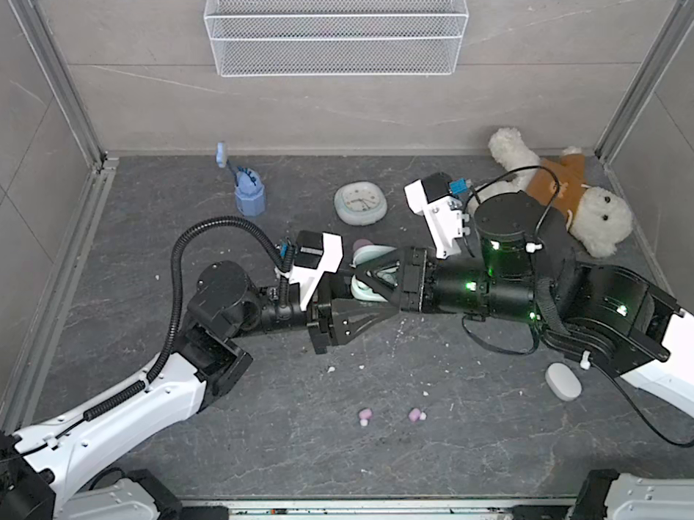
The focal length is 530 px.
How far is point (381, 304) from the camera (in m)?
0.611
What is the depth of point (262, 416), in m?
0.860
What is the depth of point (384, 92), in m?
1.145
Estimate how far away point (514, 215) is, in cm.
45.2
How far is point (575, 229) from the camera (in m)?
1.043
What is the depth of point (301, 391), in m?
0.881
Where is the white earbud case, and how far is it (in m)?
(560, 383), 0.864 m
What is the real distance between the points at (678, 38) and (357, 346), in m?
0.837
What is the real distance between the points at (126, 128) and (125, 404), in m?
0.840
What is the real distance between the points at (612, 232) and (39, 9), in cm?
116.0
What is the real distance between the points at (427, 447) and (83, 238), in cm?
77.9
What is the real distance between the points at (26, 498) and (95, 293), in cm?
63.6
